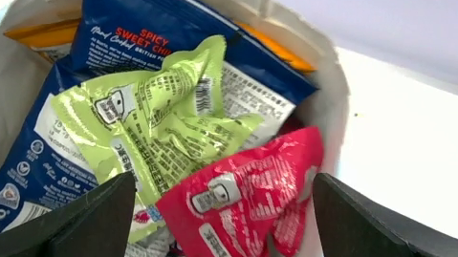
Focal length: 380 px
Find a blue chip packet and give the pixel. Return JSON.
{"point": [138, 12]}
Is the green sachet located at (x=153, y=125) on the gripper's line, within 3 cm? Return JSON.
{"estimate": false}
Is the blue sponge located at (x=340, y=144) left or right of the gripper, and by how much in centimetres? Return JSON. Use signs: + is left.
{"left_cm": null}
